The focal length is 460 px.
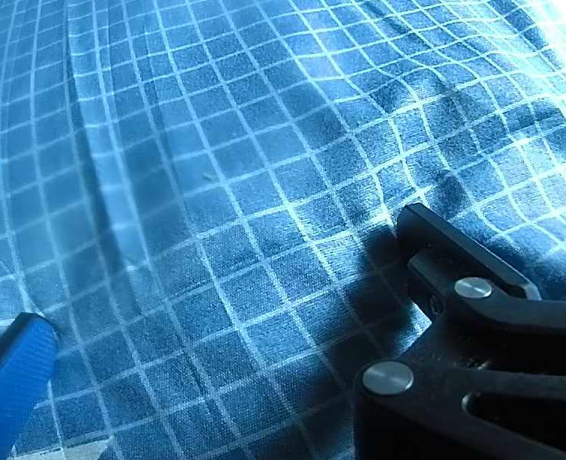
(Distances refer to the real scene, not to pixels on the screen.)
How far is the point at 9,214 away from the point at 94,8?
93mm

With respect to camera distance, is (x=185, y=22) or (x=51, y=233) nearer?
(x=51, y=233)

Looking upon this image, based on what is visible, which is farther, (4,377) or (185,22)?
(185,22)

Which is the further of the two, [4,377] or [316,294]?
[316,294]

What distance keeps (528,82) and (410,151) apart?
0.174ft

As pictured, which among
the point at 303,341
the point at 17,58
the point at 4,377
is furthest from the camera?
the point at 17,58

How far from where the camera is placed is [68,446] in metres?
0.088

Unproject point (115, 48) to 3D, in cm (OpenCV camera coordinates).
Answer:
(-5.7, -6.2, 14.5)

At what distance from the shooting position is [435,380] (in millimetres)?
65

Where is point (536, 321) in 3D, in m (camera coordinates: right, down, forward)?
(0.042, 0.016, 0.068)

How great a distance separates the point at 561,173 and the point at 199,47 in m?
0.122

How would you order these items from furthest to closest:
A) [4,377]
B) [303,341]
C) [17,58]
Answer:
[17,58] > [303,341] > [4,377]

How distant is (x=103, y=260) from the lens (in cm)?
11.0

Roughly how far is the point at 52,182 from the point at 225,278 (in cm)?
5.8

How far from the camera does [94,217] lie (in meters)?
0.115

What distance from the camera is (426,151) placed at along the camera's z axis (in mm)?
126

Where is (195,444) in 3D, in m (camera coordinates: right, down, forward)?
(-0.018, 0.046, 0.091)

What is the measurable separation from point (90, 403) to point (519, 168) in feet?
0.418

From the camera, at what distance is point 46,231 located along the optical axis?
0.372 feet

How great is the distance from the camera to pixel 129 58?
0.467 feet

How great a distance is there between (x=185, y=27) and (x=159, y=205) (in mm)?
72

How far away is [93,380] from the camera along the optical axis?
0.097m

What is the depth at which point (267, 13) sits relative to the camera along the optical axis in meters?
0.154
